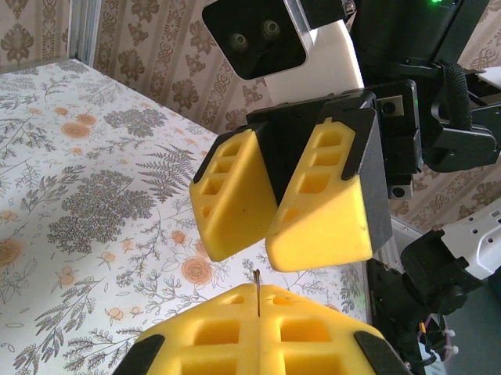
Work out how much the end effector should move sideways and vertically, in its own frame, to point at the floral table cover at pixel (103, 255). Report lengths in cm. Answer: You'd move 17.4 centimeters to the left and 15.0 centimeters down.
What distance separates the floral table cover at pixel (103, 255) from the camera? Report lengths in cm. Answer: 34.8 centimeters from the camera.
